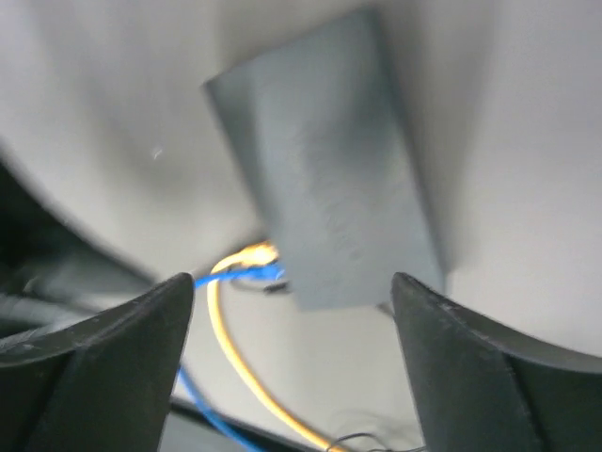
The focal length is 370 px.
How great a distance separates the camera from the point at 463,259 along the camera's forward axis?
0.223 m

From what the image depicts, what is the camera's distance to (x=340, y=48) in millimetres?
176

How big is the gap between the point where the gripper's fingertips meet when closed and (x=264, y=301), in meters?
0.166

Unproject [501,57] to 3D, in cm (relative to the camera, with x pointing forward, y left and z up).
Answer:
(17.1, -9.4, 8.0)

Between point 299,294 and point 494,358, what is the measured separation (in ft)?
0.601

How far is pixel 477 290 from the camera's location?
22.8 centimetres

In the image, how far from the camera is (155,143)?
27.7cm

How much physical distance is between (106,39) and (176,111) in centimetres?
6.8

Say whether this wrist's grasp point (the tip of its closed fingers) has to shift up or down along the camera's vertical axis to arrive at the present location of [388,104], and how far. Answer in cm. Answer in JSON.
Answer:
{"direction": "up", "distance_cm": 8.1}

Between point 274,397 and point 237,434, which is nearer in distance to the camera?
point 274,397

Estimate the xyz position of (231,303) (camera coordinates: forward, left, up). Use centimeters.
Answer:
(32.5, 6.1, -6.6)

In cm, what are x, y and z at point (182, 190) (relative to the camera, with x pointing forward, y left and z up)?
(28.8, 9.3, 3.0)

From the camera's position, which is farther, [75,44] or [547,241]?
[75,44]

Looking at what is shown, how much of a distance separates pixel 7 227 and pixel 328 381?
25.8 cm

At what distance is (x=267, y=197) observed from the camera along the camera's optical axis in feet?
0.744

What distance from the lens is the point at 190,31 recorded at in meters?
0.225

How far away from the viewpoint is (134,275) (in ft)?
0.720

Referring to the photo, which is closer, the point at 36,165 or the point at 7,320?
the point at 7,320

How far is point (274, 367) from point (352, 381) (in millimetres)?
75

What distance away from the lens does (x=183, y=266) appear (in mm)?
327

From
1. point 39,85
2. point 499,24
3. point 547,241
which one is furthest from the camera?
point 39,85

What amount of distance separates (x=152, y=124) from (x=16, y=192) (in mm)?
105

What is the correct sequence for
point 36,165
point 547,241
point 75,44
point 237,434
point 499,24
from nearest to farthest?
point 499,24, point 547,241, point 75,44, point 36,165, point 237,434

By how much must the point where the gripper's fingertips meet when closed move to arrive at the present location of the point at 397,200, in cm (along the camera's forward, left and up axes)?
(4.8, -5.5, 3.6)

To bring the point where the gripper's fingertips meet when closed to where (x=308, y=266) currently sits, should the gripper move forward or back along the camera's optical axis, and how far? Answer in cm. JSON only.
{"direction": "forward", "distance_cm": 8.9}

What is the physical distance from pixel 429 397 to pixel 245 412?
0.338 meters

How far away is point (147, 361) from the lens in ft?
0.336
